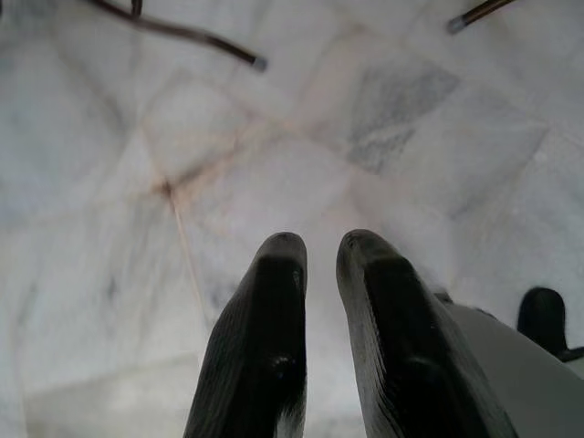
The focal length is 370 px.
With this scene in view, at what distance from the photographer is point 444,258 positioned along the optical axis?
0.668m

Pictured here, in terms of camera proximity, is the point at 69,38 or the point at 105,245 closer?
the point at 105,245

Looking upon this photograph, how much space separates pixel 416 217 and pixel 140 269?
0.533 meters

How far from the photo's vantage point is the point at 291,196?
2.313ft

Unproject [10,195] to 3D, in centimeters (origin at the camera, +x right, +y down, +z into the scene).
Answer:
(-63.5, -5.5, 82.0)

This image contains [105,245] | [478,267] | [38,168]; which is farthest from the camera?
[38,168]

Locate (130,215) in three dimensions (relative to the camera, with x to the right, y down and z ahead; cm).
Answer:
(-33.0, -0.9, 73.6)

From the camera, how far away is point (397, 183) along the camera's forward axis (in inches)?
27.25

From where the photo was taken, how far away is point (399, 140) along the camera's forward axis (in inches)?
27.68

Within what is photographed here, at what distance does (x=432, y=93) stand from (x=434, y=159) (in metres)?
0.133

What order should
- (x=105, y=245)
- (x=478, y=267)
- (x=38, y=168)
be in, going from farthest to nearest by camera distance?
(x=38, y=168) > (x=105, y=245) > (x=478, y=267)

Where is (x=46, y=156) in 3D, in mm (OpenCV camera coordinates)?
(-559, -144, 828)

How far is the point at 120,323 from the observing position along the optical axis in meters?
0.708

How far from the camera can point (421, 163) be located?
0.693 metres

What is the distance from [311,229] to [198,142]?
0.285 meters

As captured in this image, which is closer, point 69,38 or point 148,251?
point 148,251

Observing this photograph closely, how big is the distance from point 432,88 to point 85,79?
29.93 inches

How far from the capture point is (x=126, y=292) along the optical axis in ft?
2.340

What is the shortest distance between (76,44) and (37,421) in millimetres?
806

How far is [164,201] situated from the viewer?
2.388 feet

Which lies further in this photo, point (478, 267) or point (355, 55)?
point (355, 55)

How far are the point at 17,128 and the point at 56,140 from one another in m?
0.107

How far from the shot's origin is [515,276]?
0.654 m
